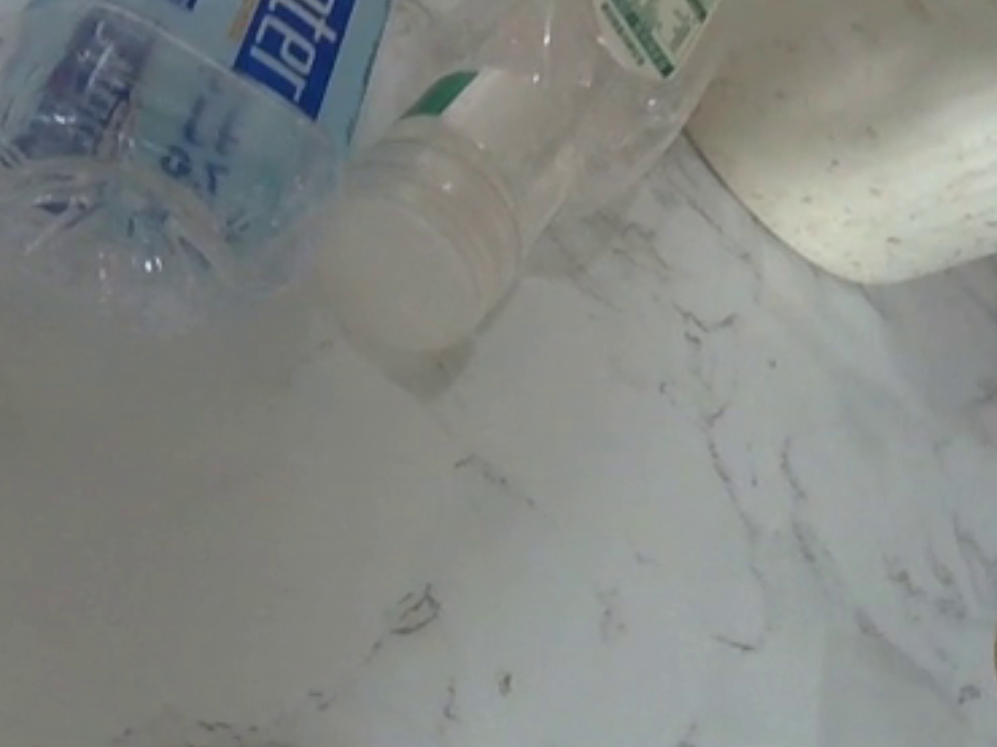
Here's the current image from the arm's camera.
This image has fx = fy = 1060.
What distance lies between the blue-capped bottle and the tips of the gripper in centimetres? 9.7cm
